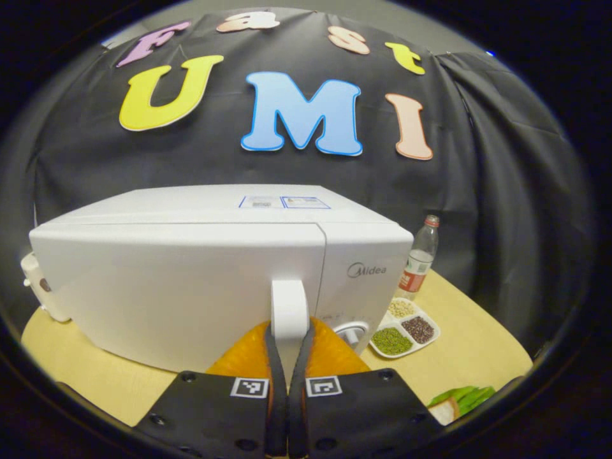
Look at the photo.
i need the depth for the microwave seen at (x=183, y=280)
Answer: 11.6 cm
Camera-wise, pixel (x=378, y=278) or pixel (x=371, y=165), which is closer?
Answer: Pixel (x=378, y=278)
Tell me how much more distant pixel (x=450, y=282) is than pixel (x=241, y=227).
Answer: 61.9 cm
